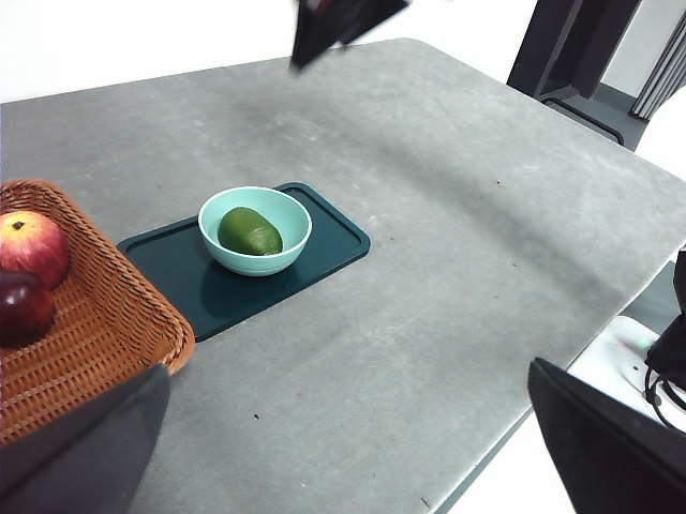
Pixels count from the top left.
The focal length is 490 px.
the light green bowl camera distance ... 575 millimeters.
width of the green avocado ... 68 millimeters.
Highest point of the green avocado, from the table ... 52 millimeters.
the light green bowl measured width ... 120 millimeters.
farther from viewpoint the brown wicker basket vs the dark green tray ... The dark green tray.
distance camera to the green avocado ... 536 millimeters.
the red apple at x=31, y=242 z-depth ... 437 millimeters.
